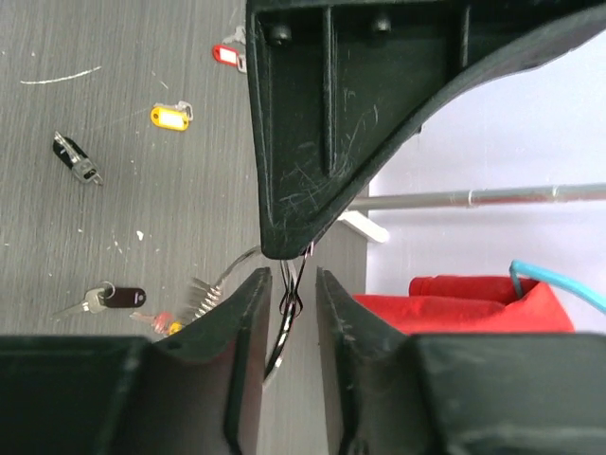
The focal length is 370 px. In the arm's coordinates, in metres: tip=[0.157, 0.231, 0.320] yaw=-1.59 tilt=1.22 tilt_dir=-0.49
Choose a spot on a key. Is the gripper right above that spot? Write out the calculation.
Key: pixel (91, 303)
Spot straight below the gripper: (35, 275)
Offset right in the picture ≈ 0.050 m
Offset up in the picture ≈ -0.028 m
Picture right, in the arm's axes = (cos(yaw), sin(yaw)) = (cos(-1.59), sin(-1.59)) = (-0.019, -1.000)
Picture up, in the arm's axes = (-sin(yaw), cos(yaw)) = (1.000, -0.019)
Move = offset right · picture right + offset up · picture up = 0.050 · (-0.019, -1.000) + (-0.028) · (1.000, -0.019) = (-0.029, -0.049) m
Goal = tip + move = (0.157, 0.231) + (-0.029, -0.049) = (0.128, 0.182) m
Distance to move = √((-0.029)² + (-0.049)²) = 0.057 m
Lined up (within 0.02 m)? 0.057 ≥ 0.02, so no
